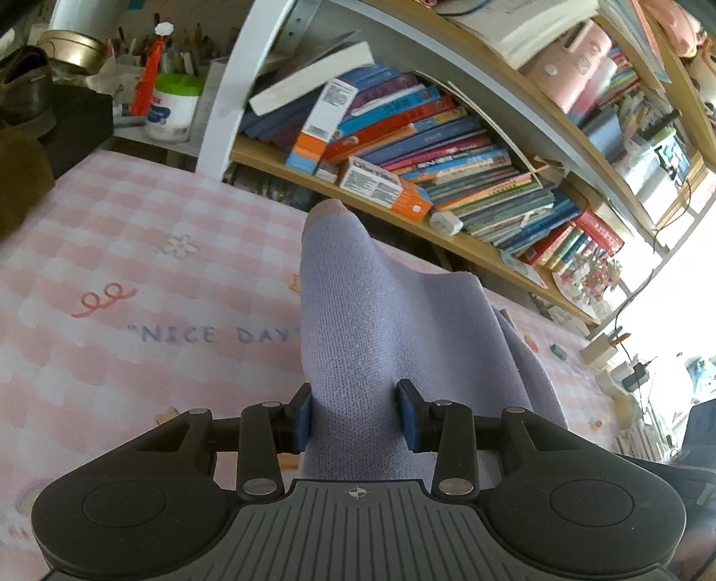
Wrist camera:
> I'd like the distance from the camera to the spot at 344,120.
17.4 inches or so.
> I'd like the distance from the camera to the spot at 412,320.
7.2 inches or so.
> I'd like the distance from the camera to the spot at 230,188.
16.1 inches or so.
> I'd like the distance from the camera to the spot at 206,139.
14.3 inches or so.
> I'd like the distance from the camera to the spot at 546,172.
21.5 inches or so.
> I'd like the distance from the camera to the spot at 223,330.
10.4 inches or so.
